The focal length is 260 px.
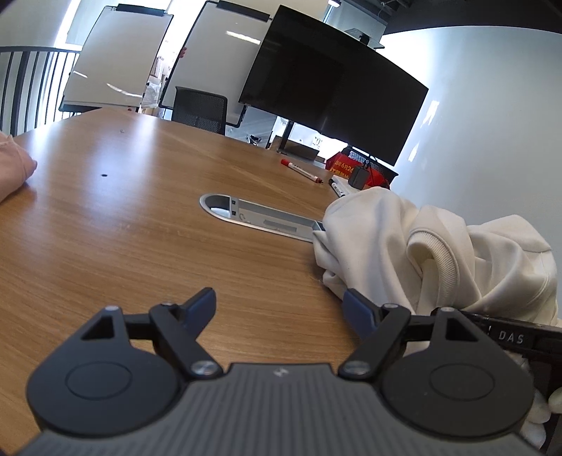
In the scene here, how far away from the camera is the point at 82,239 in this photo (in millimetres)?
192

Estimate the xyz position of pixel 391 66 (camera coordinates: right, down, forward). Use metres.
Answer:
(0.696, -1.028, 1.301)

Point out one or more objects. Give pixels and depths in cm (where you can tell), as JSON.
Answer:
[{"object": "red marker", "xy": [300, 171], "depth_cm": 72.1}, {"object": "large dark screen", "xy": [330, 105], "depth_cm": 140.1}, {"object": "black marker", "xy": [337, 187], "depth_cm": 69.3}, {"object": "silver cable hatch", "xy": [256, 219]}, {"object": "wooden worktop", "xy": [134, 228], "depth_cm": 24.1}, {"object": "cream sweatshirt", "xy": [439, 256]}]

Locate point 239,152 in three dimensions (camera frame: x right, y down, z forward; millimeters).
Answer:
(-116, -213, 693)

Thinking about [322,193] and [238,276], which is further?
[322,193]

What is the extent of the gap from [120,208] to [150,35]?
1.524m

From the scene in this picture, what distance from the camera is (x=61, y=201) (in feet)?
0.708

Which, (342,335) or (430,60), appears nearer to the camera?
(342,335)

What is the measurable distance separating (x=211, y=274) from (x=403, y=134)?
1731 millimetres

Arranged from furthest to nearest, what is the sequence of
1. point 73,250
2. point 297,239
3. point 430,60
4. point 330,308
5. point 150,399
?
point 430,60
point 297,239
point 330,308
point 73,250
point 150,399

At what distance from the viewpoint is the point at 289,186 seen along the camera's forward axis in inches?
22.58

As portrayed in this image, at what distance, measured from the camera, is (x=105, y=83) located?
104.6cm

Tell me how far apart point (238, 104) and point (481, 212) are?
1609 mm

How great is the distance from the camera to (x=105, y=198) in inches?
10.32

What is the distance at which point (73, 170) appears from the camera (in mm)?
279

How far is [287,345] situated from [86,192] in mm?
287

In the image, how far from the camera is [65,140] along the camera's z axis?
34.8cm

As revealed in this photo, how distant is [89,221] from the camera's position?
0.709 feet
